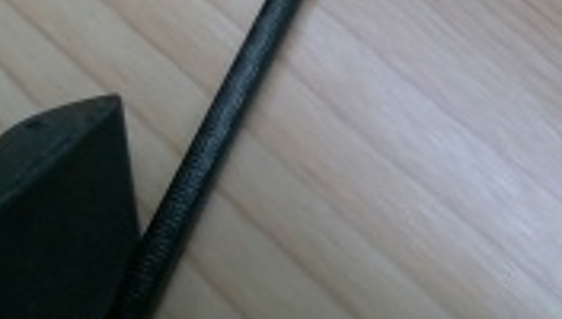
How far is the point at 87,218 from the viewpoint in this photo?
3.15 inches

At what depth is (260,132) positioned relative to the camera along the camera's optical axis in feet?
0.339

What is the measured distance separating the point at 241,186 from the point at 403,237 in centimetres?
2.4

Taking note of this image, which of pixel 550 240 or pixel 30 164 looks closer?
pixel 30 164

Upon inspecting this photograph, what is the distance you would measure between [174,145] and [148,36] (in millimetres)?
18

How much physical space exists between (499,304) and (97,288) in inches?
1.95

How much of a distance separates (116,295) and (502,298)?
0.052 m

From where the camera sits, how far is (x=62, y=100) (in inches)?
4.34

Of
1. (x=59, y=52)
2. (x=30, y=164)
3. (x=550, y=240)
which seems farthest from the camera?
(x=59, y=52)

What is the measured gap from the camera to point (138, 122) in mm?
107

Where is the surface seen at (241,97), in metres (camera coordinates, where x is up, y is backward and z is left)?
(0.009, -0.104, 0.005)

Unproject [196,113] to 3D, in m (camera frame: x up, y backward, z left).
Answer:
(0.007, -0.106, 0.012)

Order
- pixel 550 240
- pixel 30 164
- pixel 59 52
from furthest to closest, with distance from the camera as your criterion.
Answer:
1. pixel 59 52
2. pixel 550 240
3. pixel 30 164

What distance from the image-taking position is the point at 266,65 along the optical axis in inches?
4.15

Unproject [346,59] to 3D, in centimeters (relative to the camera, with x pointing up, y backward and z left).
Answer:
(1.5, -10.4, -1.0)

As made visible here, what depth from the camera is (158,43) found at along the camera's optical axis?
11.0 centimetres

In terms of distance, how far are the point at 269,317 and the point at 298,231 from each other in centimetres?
1.2

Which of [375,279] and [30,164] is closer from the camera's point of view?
[30,164]

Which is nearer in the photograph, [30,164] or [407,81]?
[30,164]

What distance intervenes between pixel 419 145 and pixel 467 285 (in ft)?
0.067

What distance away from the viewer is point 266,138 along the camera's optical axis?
10.3 cm

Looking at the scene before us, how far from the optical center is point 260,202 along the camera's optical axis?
10.1 centimetres

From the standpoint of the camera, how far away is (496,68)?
0.099m
